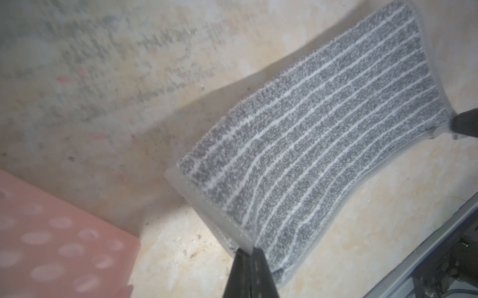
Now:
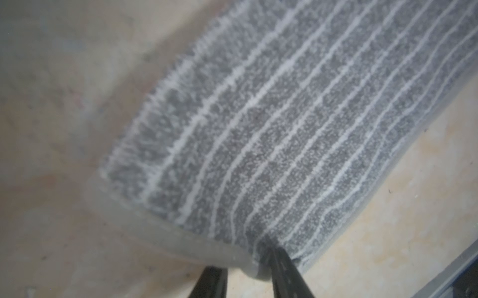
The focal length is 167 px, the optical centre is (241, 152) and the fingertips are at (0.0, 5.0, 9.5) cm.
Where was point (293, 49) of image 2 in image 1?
[279, 115]
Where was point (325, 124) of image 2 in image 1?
[295, 161]
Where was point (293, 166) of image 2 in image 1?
[275, 183]
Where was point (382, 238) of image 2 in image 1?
[347, 229]
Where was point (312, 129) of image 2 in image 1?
[287, 163]
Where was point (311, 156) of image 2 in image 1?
[286, 181]
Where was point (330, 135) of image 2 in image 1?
[298, 169]
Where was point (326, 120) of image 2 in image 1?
[295, 159]
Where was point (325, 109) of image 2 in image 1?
[295, 152]
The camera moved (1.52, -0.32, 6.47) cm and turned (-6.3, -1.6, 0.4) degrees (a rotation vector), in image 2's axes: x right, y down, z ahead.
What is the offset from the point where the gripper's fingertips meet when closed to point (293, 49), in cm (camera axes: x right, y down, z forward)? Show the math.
Match in image 1: (279, 115)
Lens distortion: small
With the camera's turn undone = (279, 115) rotated by (6.3, 1.6, -0.4) degrees = (285, 95)
Disparity in y = 95 - 49 = 46 px
Pixels from centre = 95 - 152 = -57 px
Depth = (focal length * move down - pixels from centre * move ahead) / disparity = (167 * (-0.32) - (-57) * 6.47) / 46 = (-53.44 - (-368.79)) / 46 = 315.35 / 46 = 6.9 cm
Right of the camera ≈ 2.1 cm
Down from the camera ≈ -4.0 cm
From the fingertips = (right, down, depth) - fingertips = (2.1, -4.0, 6.9) - (0.0, 5.0, 9.5) = (2.1, -9.0, -2.6) cm
Between the fingers? no
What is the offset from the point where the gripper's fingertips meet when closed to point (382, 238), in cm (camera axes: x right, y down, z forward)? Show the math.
Match in image 1: (347, 229)
Lens distortion: small
With the camera's turn undone = (347, 229) rotated by (6.3, 1.6, -0.4) degrees = (349, 208)
Disparity in x = 349 - 382 = -33 px
Pixels from centre = 349 - 241 = 108 px
Depth = (focal length * move right - pixels from centre * move ahead) / disparity = (167 * 1.52 - 108 * 6.47) / (-33) = (253.84 - 698.76) / (-33) = -444.92 / (-33) = 13.5 cm
Right of the camera ≈ 11.4 cm
Down from the camera ≈ 6.5 cm
From the fingertips = (right, down, depth) - fingertips = (11.4, 6.5, 13.5) - (0.0, 5.0, 9.5) = (11.4, 1.5, 4.0) cm
Between the fingers? no
